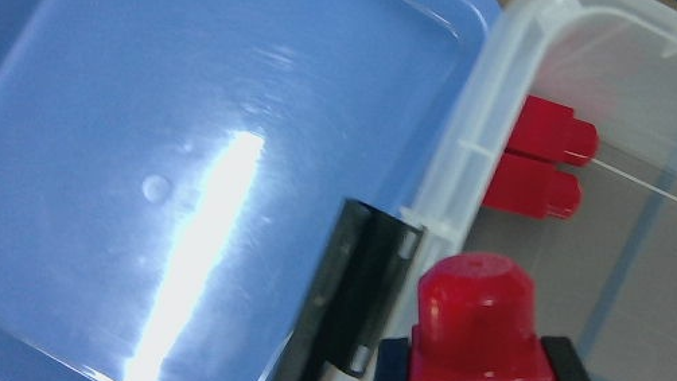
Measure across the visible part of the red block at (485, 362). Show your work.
Physical span ≈ 3.1 cm
Edges: (409, 362), (548, 362)
Span in pixels = 548 - 409 = 139 px
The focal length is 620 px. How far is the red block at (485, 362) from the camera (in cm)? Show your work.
Distance = focal length × physical span / span in pixels = 620 × 3.1 / 139 = 13.8 cm
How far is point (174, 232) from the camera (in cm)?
36.4
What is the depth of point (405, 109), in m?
0.37
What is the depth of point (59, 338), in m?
0.36
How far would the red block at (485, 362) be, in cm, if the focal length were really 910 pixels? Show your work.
Distance = focal length × physical span / span in pixels = 910 × 3.1 / 139 = 20.3 cm
